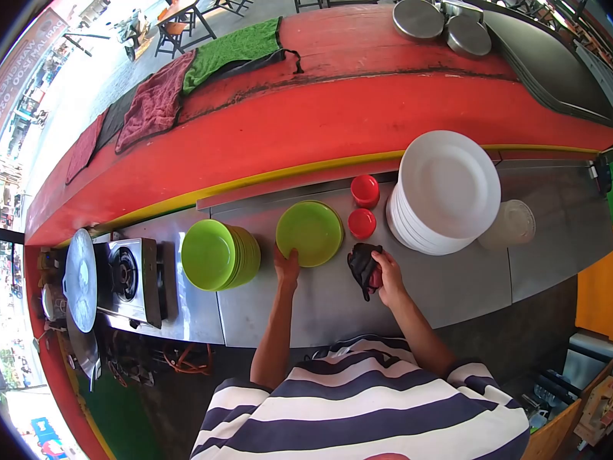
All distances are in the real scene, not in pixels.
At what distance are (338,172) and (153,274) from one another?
777 millimetres

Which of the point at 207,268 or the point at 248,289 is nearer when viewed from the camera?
the point at 207,268

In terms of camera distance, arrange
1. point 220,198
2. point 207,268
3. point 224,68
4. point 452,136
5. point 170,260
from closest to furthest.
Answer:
point 224,68
point 452,136
point 207,268
point 220,198
point 170,260

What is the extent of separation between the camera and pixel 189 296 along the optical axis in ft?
2.49

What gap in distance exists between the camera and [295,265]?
22.79 inches

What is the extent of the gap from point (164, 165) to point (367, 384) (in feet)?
2.06

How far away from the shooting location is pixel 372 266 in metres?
0.52

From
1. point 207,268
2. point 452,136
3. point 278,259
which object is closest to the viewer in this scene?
point 452,136

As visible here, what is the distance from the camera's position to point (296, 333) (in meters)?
0.70

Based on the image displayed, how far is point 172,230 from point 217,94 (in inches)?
26.56

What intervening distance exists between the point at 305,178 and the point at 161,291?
28.10 inches

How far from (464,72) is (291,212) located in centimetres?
52.7

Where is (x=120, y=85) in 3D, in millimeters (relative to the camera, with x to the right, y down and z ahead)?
(-3974, -3019, 3033)

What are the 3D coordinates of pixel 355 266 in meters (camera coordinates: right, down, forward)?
(0.112, 0.084, 0.530)

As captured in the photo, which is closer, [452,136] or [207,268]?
[452,136]

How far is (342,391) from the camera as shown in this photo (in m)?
0.30

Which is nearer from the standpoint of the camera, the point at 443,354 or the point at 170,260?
the point at 443,354

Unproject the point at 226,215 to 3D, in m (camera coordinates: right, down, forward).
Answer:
(-0.283, -0.050, 0.792)

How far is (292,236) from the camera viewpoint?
64.0 cm

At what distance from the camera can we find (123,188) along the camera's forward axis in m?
0.56

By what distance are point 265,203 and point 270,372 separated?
20.35 inches

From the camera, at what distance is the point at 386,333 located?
2.142 ft

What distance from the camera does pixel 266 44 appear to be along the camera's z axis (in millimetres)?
361
